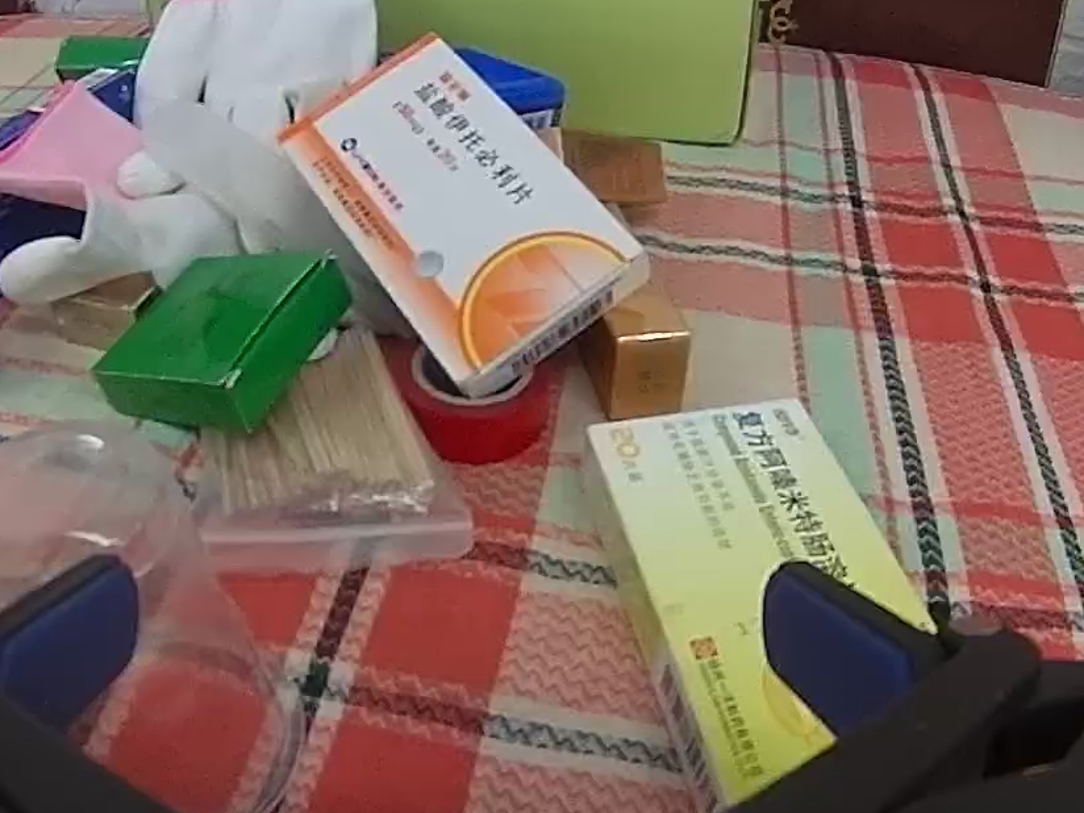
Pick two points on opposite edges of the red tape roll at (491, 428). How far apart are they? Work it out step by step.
Real size ~ 4.2 cm
Opposite edges: (402, 397), (545, 422)
Apparent size = sqrt((545 - 402)**2 + (422 - 397)**2) = 145 px
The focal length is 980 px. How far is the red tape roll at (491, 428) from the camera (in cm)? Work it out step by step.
Distance = focal length * real size / apparent size = 980 * 4.2 / 145 = 28.4 cm
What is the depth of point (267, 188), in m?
0.334
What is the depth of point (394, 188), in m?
0.301
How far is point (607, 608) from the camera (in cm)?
23.8
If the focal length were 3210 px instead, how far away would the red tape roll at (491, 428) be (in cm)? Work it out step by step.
Distance = focal length * real size / apparent size = 3210 * 4.2 / 145 = 93.0 cm
